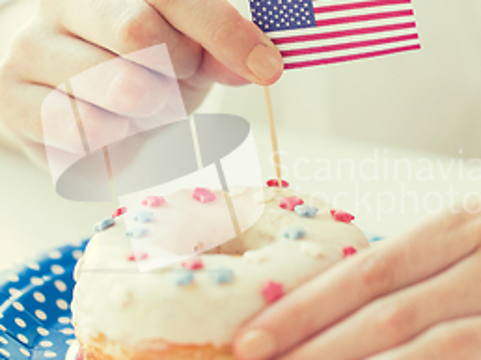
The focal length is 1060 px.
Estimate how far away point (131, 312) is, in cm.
30.1
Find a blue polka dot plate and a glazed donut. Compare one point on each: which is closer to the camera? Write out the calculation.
Blue polka dot plate: at (45, 349), depth ~ 34.9 cm
Glazed donut: at (198, 291), depth ~ 29.7 cm
Compare the depths: 29.7 < 34.9
Closer to the camera: glazed donut
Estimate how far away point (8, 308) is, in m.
0.354
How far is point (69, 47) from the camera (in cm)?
39.6
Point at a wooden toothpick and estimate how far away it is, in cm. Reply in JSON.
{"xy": [273, 135], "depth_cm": 36.1}
